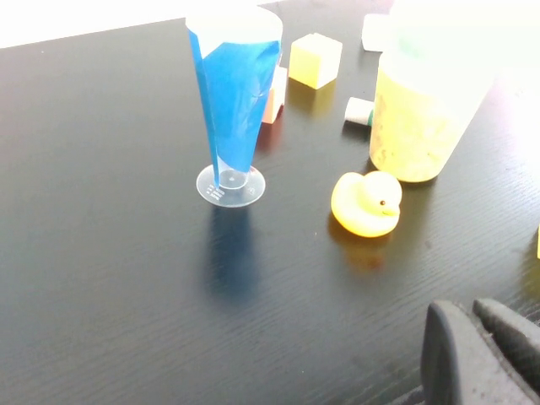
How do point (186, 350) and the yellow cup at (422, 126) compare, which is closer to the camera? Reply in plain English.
Going with point (186, 350).
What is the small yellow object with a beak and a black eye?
It is a toy rubber duck.
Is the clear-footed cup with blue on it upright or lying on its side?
It is standing upright.
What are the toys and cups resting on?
A dark table
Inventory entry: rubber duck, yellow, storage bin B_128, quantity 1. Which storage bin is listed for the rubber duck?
B_128
